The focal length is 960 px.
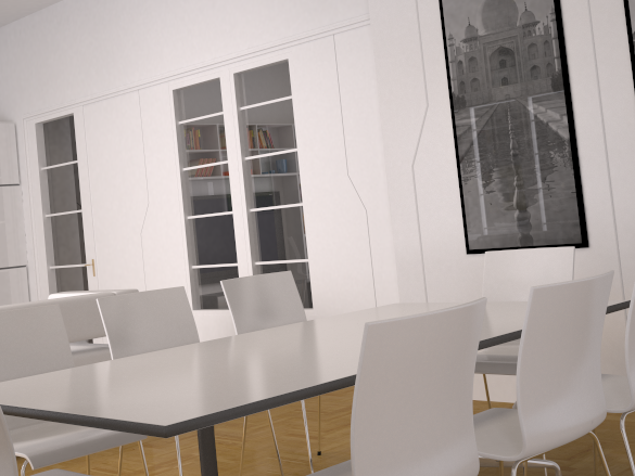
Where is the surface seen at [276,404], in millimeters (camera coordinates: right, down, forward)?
(-108, 428, 2510)

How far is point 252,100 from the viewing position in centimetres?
734

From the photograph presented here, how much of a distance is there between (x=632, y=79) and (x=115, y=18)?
4875mm

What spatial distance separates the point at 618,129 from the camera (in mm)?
5192

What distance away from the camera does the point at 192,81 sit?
7.73 meters

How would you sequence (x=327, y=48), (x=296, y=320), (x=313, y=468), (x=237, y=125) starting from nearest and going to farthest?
1. (x=313, y=468)
2. (x=296, y=320)
3. (x=327, y=48)
4. (x=237, y=125)

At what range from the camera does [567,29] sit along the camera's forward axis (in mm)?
5332

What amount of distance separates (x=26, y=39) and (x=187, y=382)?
741cm

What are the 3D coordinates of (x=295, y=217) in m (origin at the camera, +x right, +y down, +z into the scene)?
(-0.16, -0.15, 7.13)

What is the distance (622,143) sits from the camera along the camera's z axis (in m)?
5.18

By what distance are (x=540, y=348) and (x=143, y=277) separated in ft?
19.7

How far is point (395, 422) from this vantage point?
7.47 feet

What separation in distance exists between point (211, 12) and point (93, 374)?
15.9 feet

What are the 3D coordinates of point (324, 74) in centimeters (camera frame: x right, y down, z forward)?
(5, -116, 677)

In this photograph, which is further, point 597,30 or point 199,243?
point 199,243

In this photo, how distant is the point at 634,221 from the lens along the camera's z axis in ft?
17.0

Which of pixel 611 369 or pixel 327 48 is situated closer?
pixel 611 369

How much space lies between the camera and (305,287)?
712 centimetres

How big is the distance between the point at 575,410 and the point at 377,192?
3.76 metres

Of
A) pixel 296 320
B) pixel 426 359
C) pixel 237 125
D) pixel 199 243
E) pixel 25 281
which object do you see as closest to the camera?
pixel 426 359

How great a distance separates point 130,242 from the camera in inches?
333

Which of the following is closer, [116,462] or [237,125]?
[116,462]

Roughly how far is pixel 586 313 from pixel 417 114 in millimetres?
3340
